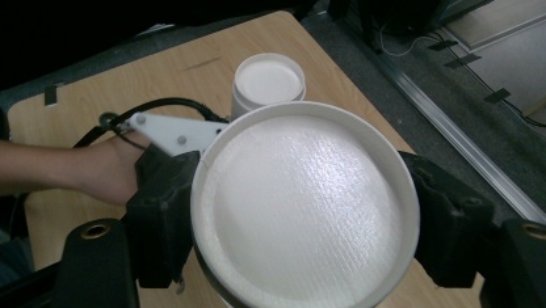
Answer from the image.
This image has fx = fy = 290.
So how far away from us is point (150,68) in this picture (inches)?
22.3 inches
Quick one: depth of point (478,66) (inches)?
59.1 inches
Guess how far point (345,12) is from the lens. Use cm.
164.7 centimeters
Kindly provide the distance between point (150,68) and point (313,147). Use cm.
57.2 centimeters
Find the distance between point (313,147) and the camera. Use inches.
3.4 inches
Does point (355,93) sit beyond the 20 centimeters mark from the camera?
Yes
